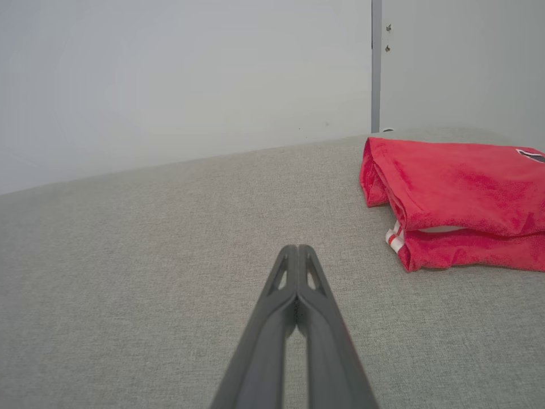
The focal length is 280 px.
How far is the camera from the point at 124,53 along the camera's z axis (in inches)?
23.11

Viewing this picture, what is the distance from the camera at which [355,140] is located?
434mm

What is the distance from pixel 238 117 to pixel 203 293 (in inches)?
19.51

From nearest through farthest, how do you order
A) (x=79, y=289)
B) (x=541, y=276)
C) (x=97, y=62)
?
(x=541, y=276) < (x=79, y=289) < (x=97, y=62)

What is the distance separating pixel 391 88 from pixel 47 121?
0.807 metres

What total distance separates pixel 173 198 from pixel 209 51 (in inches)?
14.61

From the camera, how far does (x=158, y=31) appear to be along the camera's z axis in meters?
0.561

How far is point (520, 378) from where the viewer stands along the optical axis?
150 mm

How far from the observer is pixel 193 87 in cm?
61.8

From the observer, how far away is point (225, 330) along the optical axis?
21.2cm

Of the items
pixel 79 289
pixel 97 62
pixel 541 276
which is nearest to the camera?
pixel 541 276

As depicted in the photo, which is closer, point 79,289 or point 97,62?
point 79,289

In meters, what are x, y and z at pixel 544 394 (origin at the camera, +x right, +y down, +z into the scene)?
(0.155, 0.109, 0.141)

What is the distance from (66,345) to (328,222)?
24.6cm

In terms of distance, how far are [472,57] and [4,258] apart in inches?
36.12

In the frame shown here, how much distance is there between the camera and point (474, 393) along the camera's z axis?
151 mm

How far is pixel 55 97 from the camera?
0.643 meters

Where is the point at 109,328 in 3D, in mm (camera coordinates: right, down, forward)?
(-132, 101, 235)

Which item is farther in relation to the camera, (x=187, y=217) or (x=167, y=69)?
(x=167, y=69)

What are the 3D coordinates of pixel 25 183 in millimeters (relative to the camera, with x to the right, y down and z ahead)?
(-652, -56, 763)

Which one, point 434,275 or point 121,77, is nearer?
point 434,275

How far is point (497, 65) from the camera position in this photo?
60.0 cm

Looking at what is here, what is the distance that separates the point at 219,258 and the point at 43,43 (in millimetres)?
649
